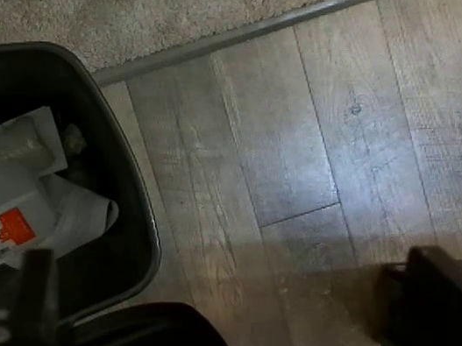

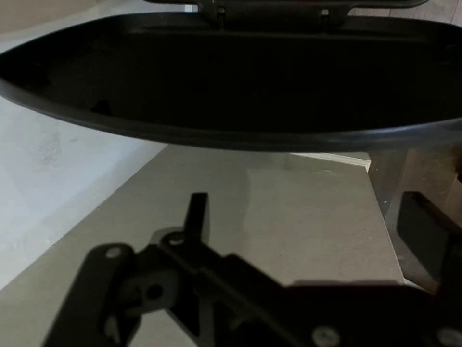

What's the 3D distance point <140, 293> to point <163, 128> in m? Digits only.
0.10
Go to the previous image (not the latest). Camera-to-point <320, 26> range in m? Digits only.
1.20
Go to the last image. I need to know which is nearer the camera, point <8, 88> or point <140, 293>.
point <140, 293>
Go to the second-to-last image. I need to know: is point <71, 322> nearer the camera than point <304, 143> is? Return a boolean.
True
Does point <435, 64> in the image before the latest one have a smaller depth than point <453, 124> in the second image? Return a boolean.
False
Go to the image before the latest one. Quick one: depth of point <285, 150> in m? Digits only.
1.20
